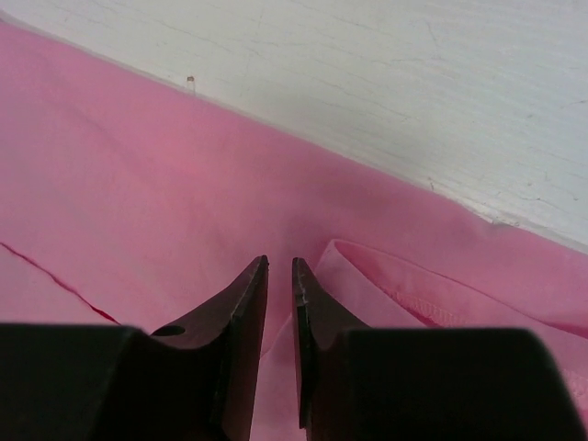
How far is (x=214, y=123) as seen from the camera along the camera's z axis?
0.180m

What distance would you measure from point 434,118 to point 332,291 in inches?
3.58

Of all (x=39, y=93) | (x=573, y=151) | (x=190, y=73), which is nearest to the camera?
(x=573, y=151)

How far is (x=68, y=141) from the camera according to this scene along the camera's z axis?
0.203 m

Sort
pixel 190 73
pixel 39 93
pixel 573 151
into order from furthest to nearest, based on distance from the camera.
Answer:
pixel 39 93 > pixel 190 73 > pixel 573 151

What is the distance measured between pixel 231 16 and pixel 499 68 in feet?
0.414

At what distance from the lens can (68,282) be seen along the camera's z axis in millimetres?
208

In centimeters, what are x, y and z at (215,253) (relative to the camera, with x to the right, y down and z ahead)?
(-4.1, 1.4, 18.5)

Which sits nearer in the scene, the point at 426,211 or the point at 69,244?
the point at 426,211

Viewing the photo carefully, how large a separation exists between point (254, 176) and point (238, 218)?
0.073 ft

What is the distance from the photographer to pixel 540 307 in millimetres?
154

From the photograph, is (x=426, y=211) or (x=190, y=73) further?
(x=190, y=73)

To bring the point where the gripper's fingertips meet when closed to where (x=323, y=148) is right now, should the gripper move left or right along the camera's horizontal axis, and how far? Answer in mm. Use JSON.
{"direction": "right", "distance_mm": 20}

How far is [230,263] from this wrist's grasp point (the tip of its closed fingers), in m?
0.043

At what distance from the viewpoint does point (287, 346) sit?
0.177m

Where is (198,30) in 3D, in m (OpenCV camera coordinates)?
(-0.048, -0.099, 0.180)

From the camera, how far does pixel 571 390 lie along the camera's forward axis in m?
0.152

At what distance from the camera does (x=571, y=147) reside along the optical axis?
0.147 meters

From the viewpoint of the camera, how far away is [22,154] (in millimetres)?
211

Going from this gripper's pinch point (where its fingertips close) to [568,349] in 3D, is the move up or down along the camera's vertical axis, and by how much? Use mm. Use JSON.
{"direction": "down", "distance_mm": 36}

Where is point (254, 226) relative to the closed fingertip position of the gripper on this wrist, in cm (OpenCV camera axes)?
(-1.4, -1.6, 3.0)

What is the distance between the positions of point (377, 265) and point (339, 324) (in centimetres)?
9.1

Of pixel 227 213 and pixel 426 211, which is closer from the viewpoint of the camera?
pixel 426 211

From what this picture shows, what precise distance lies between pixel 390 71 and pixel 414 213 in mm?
65

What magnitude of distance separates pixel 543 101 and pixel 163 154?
0.582 feet

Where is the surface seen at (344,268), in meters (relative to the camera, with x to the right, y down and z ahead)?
(0.023, 0.020, 0.170)

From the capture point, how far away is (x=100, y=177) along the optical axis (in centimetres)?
19.9
